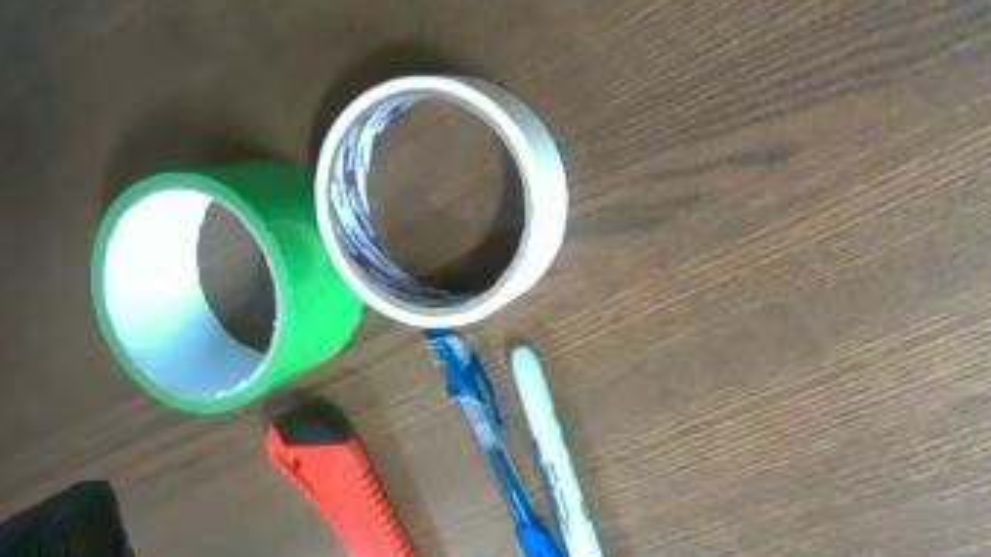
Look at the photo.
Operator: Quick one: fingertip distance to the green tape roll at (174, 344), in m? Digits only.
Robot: 0.327
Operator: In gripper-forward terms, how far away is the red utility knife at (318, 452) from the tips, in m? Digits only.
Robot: 0.226
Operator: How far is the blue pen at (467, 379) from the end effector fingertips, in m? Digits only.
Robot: 0.273
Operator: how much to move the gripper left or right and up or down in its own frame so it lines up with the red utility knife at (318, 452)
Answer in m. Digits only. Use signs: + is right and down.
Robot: [-0.111, 0.183]
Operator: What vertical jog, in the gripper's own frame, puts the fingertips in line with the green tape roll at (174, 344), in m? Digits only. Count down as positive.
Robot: 0.143
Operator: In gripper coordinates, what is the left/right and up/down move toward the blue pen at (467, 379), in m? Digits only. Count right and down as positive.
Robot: [-0.049, 0.147]
